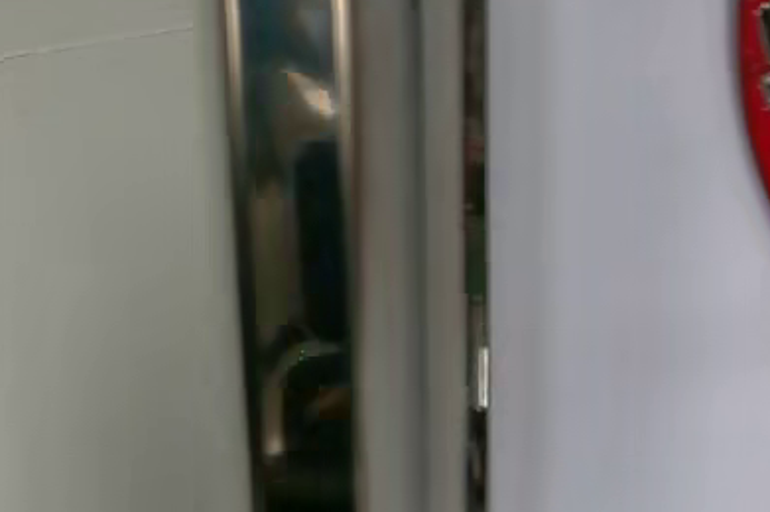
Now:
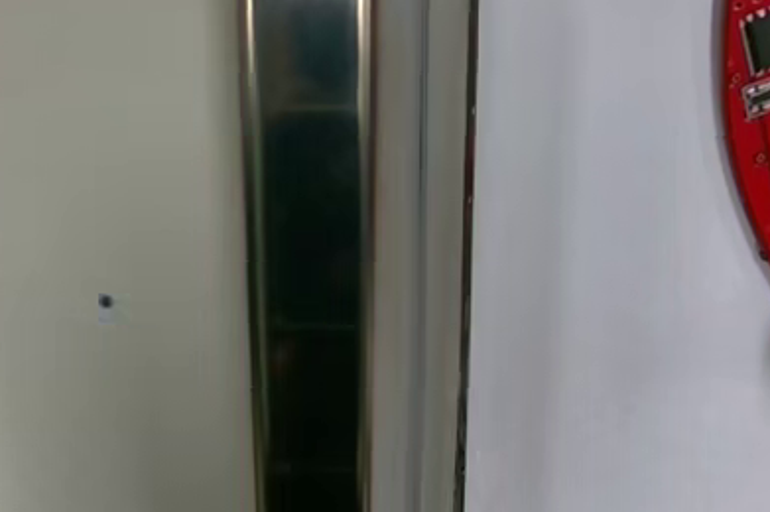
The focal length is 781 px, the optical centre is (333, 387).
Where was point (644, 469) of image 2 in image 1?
out of view
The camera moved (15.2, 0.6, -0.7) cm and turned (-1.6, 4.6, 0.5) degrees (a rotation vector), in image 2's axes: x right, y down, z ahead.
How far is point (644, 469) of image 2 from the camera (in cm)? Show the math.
Same point in image 1: out of view, so can't triangulate
Depth ~ 10.3 cm
